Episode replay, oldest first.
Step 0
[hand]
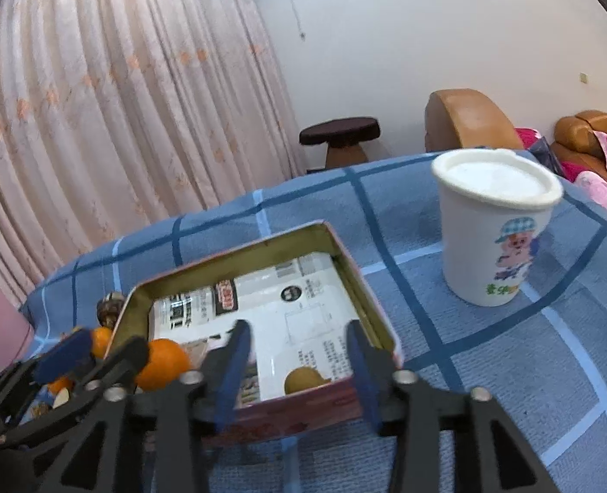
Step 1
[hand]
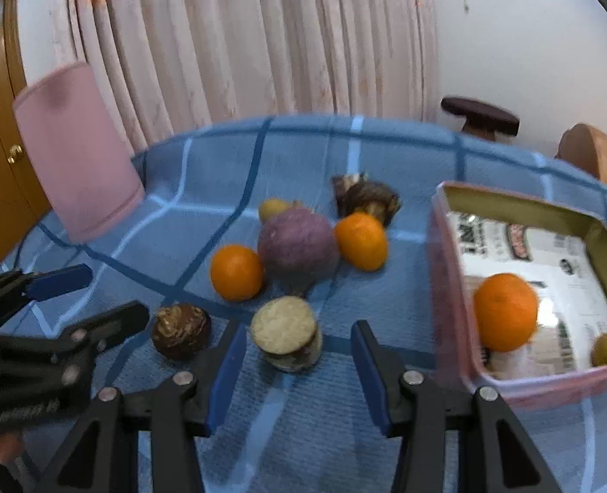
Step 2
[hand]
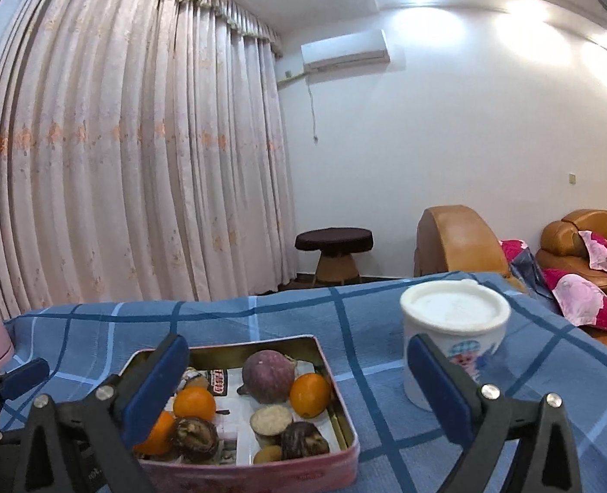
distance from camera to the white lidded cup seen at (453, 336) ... 0.16 m.
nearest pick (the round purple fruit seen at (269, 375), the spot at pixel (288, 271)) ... The round purple fruit seen at (269, 375).
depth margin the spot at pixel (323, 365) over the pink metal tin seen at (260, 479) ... 0.10 m.
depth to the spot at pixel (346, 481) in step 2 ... 0.12 m.
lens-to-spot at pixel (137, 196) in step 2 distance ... 1.12 m.
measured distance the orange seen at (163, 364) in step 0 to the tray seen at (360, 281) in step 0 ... 0.14 m.
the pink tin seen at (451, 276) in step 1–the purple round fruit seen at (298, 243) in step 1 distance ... 0.09 m.
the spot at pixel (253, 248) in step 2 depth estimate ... 2.09 m.
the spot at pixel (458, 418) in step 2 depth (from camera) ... 0.06 m.
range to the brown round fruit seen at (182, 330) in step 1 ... 0.13 m.
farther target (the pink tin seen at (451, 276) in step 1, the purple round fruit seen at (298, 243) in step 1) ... The purple round fruit.
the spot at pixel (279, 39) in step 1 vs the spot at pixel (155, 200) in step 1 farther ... The spot at pixel (279, 39) in step 1.
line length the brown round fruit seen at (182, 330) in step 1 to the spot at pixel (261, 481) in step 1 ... 0.09 m.
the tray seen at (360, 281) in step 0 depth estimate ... 0.16 m.
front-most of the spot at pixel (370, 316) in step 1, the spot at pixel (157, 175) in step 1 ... The spot at pixel (370, 316) in step 1.
